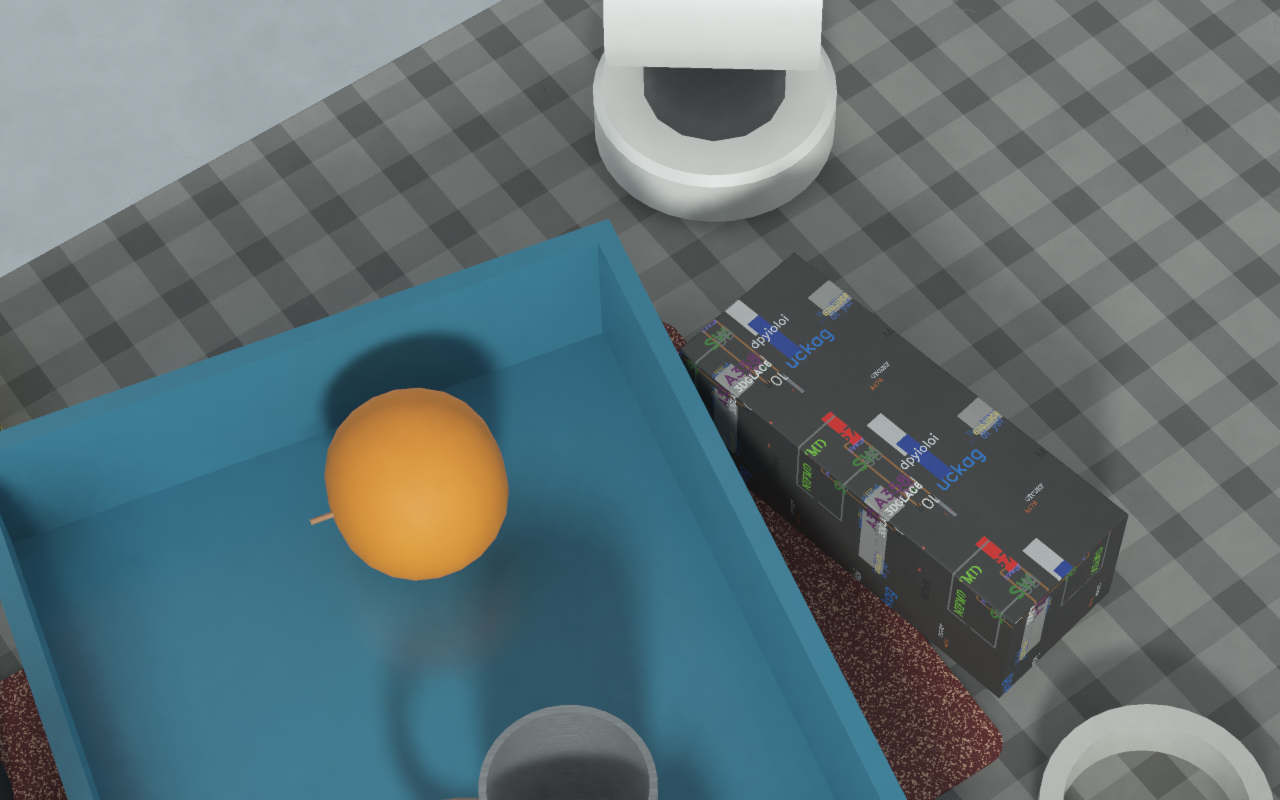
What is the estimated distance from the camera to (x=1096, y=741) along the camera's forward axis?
116.2 centimetres

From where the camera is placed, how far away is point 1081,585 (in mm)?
1182

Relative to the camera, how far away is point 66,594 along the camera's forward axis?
1232 millimetres

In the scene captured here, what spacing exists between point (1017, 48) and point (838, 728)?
0.420 meters

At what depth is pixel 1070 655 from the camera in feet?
3.969

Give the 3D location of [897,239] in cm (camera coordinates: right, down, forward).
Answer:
(12.1, -7.6, 133.0)

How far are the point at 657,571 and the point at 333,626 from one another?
0.143 meters

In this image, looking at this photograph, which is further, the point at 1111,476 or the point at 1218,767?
the point at 1111,476

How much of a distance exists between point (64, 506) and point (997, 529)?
1.336 feet

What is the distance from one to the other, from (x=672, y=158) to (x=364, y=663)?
281 millimetres

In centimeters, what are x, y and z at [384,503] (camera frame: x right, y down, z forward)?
(-10.6, 4.3, 117.2)

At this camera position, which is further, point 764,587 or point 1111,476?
point 1111,476

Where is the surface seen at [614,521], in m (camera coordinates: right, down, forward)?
(-0.011, 0.054, 1.246)

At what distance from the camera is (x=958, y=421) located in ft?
3.912

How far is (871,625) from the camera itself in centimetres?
121.8

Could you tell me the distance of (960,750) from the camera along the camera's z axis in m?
1.185

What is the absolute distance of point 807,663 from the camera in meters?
1.134

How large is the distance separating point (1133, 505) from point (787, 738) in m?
0.193

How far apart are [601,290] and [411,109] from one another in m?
0.171

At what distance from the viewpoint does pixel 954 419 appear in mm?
1193
